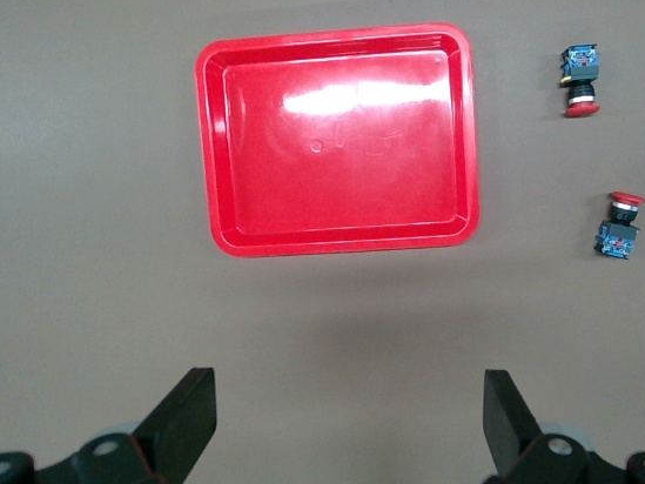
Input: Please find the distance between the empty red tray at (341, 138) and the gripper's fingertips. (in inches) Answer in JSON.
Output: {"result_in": 17.1}
